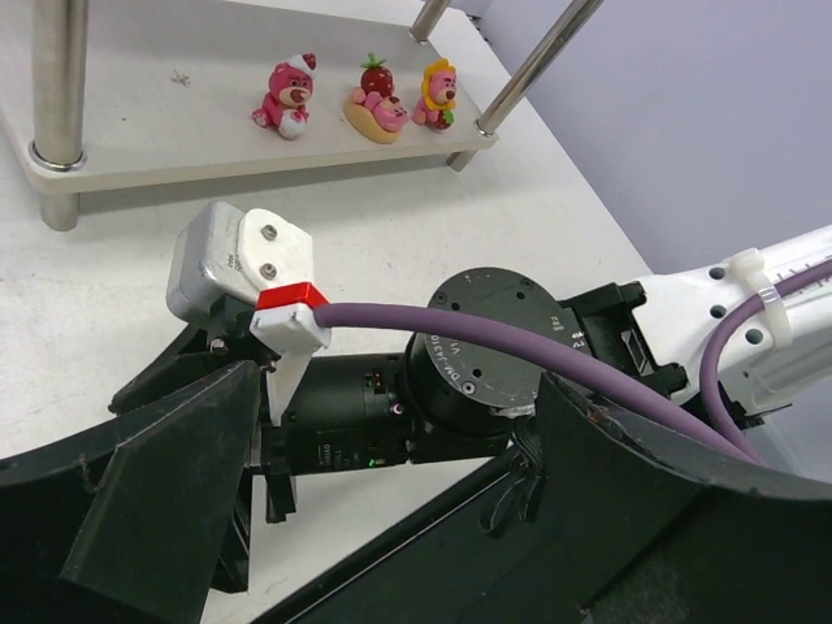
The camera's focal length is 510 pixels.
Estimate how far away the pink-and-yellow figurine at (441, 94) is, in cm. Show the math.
Real size ≈ 3.8 cm
Opposite edges: (421, 88), (455, 98)
Size in the image = √((455 - 421)² + (98 - 88)²) = 35 px
Depth = focal length × real size / size in the image = 510 × 3.8 / 35 = 55.4 cm
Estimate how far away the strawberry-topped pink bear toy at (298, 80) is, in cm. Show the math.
Real size ≈ 6.5 cm
Opposite edges: (275, 128), (311, 54)
Size in the image = √((311 - 275)² + (128 - 54)²) = 82 px
Depth = focal length × real size / size in the image = 510 × 6.5 / 82 = 40.4 cm
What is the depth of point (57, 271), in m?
0.354
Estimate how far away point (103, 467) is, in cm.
7.6
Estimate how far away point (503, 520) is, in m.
0.434
